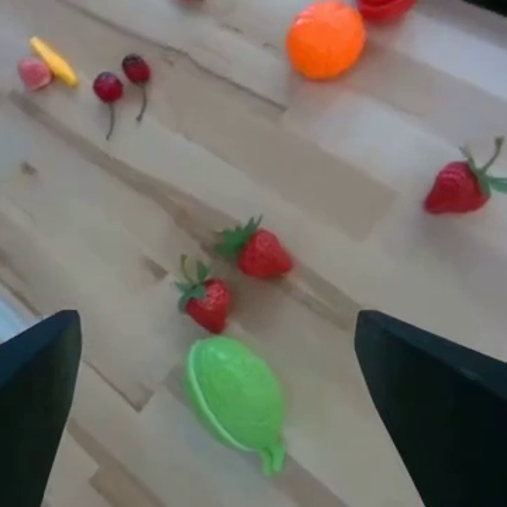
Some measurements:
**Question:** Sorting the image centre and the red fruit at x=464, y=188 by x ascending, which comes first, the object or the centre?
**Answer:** The centre

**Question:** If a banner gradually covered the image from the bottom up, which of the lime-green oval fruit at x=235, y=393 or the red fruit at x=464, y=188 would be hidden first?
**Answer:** The lime-green oval fruit

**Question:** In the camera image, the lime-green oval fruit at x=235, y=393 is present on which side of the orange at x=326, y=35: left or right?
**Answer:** Left

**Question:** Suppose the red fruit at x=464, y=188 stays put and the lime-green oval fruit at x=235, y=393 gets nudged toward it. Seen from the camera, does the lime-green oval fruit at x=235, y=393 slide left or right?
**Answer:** Right

